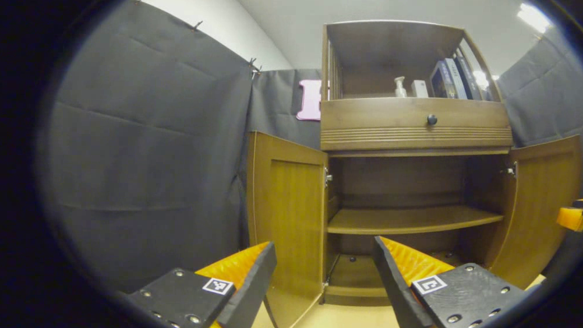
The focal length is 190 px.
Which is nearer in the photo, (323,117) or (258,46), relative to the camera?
(323,117)

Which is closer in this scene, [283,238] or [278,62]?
[283,238]

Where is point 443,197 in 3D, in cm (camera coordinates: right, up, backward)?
(65.1, -18.6, -60.1)

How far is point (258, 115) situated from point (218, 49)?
27.06 inches

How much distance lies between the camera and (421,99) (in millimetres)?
376

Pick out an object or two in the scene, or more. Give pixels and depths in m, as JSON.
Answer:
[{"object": "small white box", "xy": [419, 88], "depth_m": 0.562}, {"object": "shoe cabinet", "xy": [417, 133], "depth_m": 0.380}]

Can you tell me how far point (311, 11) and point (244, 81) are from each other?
1.391 metres

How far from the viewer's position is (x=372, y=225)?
18.05 inches

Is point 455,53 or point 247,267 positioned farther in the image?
point 455,53

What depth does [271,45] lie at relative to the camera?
193.0 cm

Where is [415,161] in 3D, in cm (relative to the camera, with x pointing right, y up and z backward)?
(52.0, 0.4, -66.0)

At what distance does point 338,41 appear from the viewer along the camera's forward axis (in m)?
0.649

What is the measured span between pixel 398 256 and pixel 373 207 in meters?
0.665

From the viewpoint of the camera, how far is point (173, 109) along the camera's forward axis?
83.5 cm

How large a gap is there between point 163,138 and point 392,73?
48.30 inches

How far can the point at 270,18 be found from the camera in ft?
5.279

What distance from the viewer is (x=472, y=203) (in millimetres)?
465

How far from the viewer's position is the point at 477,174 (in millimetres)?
444
